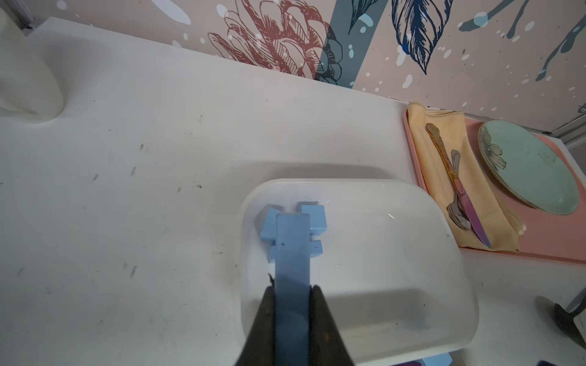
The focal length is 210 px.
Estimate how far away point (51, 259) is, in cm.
21.0
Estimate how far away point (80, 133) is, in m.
0.275
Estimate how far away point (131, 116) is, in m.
0.301
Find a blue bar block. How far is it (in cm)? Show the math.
Position in the image: (291, 266)
Opposite edges: (275, 289), (310, 289)
Size in pixels = 310 - 275 = 35 px
Physical size ≈ 1.4 cm
Depth = focal length × physical size / size in pixels = 210 × 1.4 / 35 = 8.4 cm
